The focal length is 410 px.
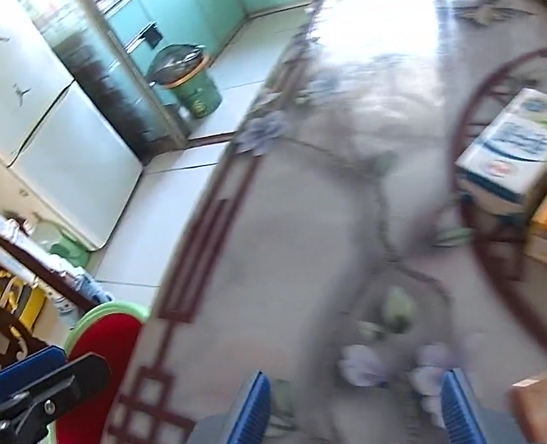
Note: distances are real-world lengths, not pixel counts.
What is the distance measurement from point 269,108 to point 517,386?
37.4 centimetres

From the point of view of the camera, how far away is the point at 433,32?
0.433 meters

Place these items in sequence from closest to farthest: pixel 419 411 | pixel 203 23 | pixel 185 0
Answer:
1. pixel 419 411
2. pixel 185 0
3. pixel 203 23

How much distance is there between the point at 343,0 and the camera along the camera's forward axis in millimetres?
580

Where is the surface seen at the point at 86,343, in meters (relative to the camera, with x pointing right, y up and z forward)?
(-0.260, -0.151, 0.491)

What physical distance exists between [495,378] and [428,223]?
0.122 meters

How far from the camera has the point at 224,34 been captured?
8.316 feet

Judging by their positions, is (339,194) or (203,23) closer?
(339,194)

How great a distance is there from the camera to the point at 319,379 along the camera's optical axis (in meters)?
0.242

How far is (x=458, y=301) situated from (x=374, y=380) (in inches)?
2.88

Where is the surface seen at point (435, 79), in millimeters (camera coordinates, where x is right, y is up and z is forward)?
(157, 151, 374)

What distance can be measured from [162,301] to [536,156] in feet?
1.034

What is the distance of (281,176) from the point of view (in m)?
0.370

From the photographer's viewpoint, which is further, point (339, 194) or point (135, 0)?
point (135, 0)

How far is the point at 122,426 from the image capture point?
285mm

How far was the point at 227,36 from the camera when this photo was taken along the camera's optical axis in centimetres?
257.3

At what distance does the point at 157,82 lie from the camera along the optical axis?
1898 millimetres

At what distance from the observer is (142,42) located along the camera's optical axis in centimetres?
192.4

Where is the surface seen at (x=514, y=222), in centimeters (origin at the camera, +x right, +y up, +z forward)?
(16.3, 0.4, 24.3)

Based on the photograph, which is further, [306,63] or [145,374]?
[306,63]

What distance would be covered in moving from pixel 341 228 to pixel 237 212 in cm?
10.4

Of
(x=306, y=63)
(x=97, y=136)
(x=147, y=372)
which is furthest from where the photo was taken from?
(x=97, y=136)

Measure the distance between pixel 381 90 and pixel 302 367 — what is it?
28.5 cm
